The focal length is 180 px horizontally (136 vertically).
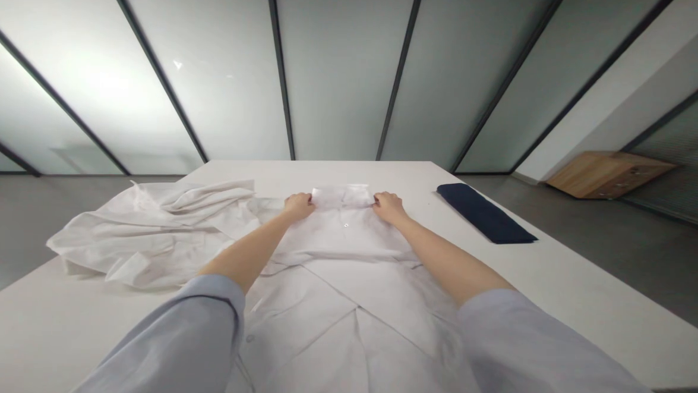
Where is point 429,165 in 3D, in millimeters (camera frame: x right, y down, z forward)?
(387, -202, 955)

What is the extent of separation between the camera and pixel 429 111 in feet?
6.240

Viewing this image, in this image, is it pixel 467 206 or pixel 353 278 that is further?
pixel 467 206

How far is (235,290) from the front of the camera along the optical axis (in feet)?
0.782

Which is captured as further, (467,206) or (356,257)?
(467,206)

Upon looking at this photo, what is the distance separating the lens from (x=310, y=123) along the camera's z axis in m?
1.831

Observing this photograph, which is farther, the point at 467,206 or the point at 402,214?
the point at 467,206

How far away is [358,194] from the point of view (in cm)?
51.2

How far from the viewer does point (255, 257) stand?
30.1cm

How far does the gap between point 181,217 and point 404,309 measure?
1.684ft

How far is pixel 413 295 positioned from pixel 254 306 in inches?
11.19

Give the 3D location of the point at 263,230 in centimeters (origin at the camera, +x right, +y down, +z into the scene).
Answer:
(-16.2, 8.6, 33.2)

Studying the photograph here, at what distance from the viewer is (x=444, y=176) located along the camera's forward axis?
0.858m

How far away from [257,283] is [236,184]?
1.146 ft

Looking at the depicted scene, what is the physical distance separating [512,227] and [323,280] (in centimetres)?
56.5

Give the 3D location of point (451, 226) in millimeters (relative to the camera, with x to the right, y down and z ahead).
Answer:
(301, 118, 581)

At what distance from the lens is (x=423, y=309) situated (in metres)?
0.329

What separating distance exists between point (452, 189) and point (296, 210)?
601mm

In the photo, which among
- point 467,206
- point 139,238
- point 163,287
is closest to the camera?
point 163,287

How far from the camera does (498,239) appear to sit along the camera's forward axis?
53.1 cm

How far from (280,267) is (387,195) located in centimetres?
35.0

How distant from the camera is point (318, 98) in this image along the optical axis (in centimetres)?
165.7

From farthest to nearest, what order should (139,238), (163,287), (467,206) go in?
(467,206)
(139,238)
(163,287)
